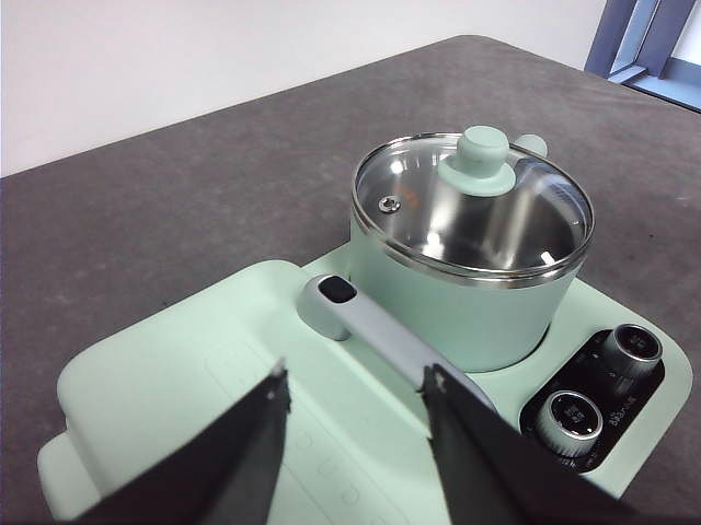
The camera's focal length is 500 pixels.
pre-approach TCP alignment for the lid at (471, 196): Right by 0.069 meters and up by 0.002 meters.
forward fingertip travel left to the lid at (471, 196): 0.199 meters.
